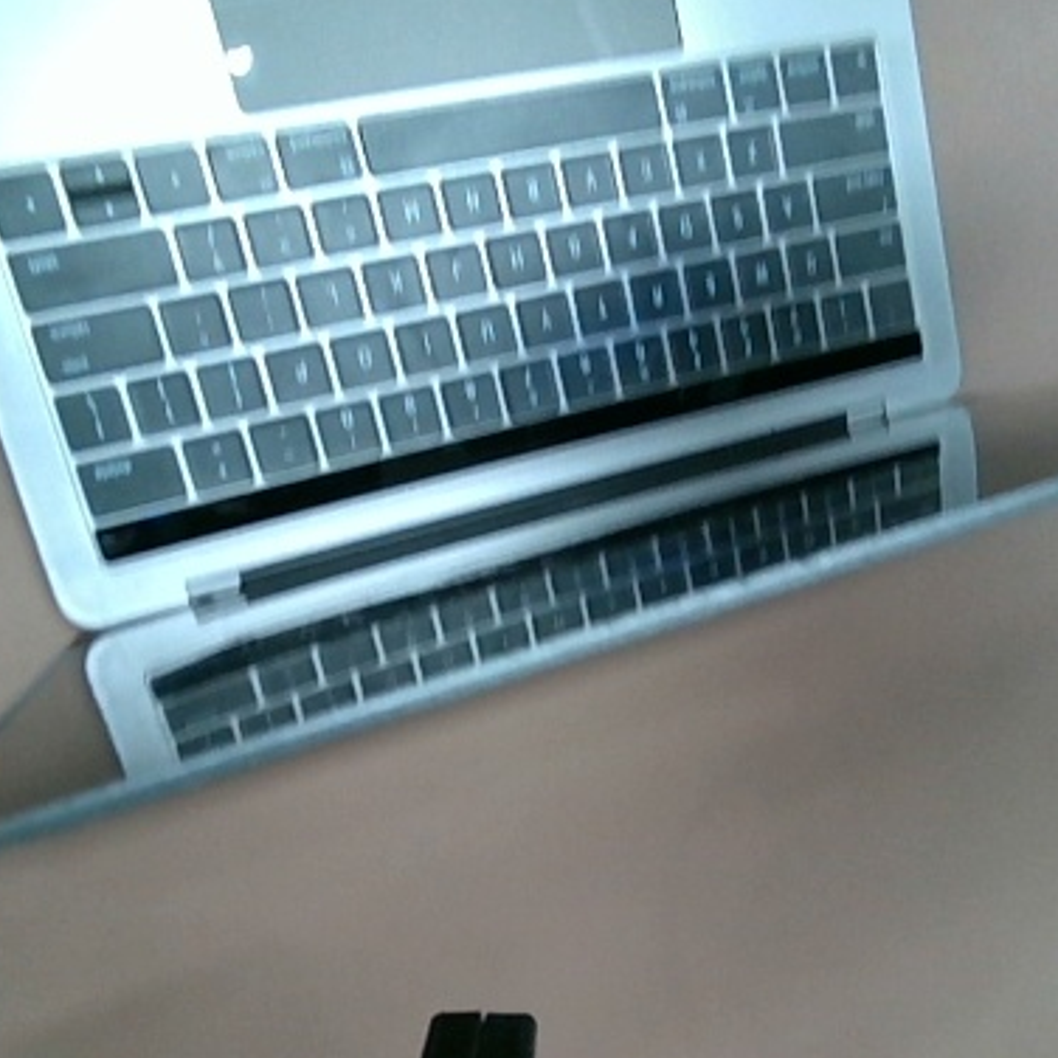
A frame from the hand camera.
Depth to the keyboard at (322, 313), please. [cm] Approximately 30.9 centimeters.
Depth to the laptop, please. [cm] Approximately 31.7 centimeters.
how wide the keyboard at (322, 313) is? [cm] Probably around 10.0 centimeters.
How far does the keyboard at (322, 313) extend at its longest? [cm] About 27.2 centimeters, I think.
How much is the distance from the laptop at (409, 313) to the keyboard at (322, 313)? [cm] I'd say 2.5 centimeters.
